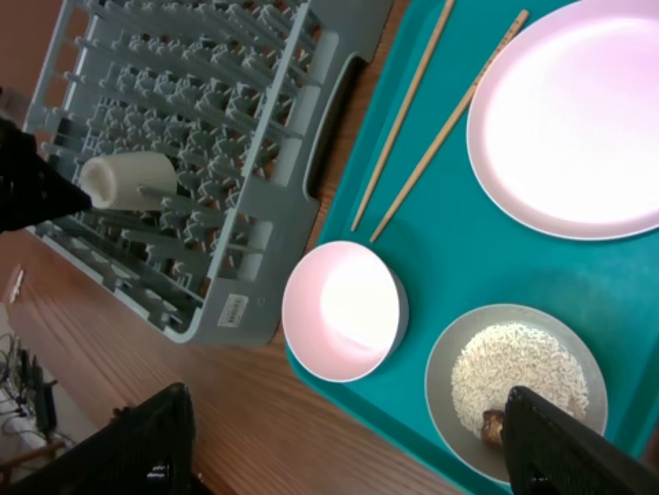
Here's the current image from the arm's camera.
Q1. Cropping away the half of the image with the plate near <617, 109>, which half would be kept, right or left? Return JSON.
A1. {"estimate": "left"}

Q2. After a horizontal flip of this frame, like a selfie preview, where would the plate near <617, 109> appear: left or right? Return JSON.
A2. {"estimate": "left"}

